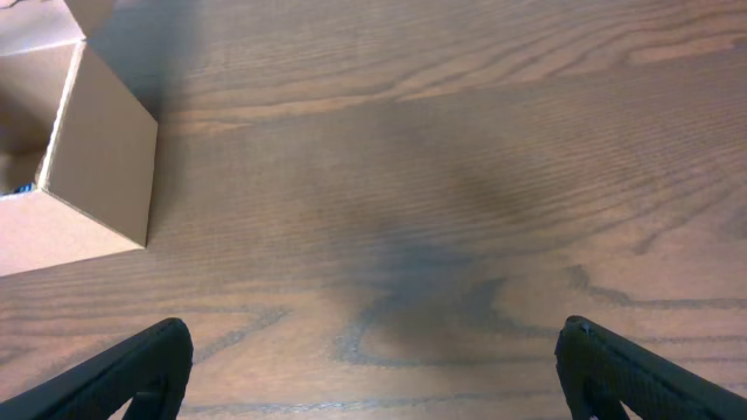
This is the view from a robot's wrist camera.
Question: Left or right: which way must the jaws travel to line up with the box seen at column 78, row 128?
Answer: left

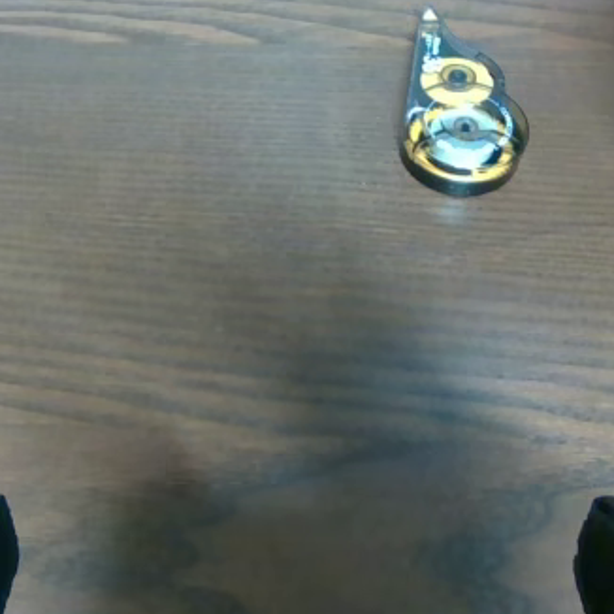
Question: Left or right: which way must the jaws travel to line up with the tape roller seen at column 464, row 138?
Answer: right

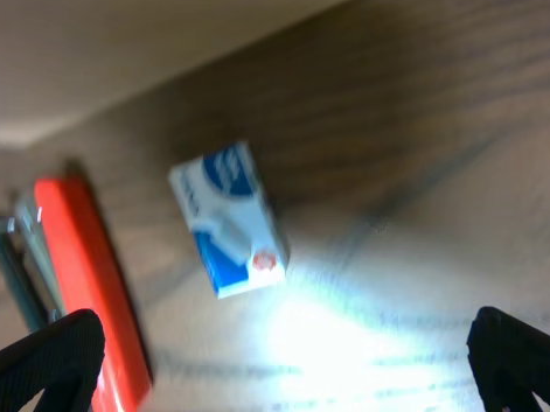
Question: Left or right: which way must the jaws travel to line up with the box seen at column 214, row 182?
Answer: left

